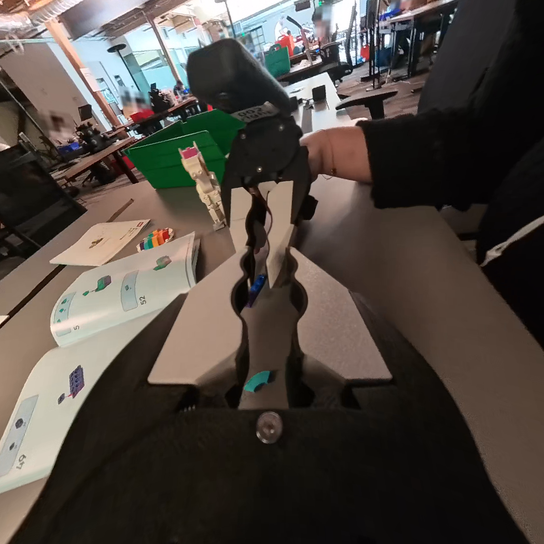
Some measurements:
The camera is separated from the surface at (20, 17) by 432.1 cm.
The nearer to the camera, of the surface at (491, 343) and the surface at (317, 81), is the surface at (491, 343).
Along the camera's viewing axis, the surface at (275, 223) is 21.5 cm out.
